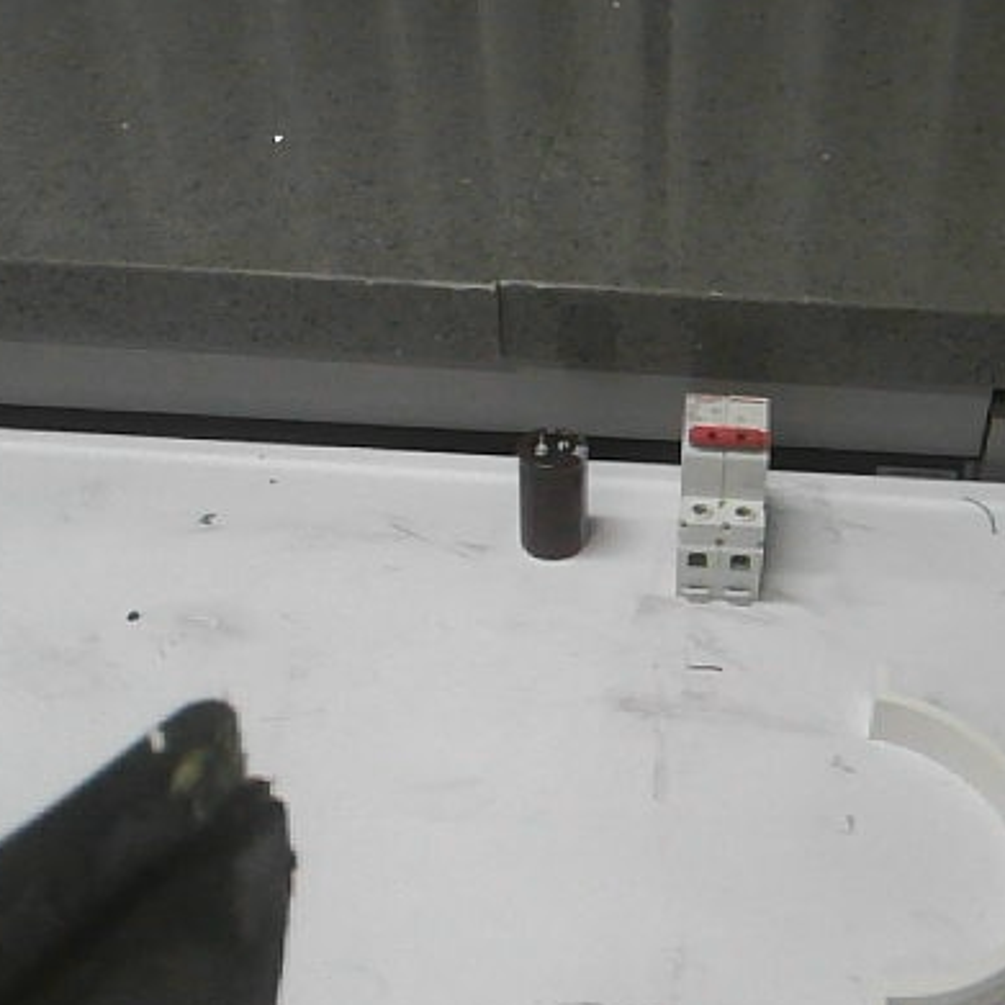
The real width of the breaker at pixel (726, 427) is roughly 3.4 cm.
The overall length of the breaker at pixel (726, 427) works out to 8.4 cm.
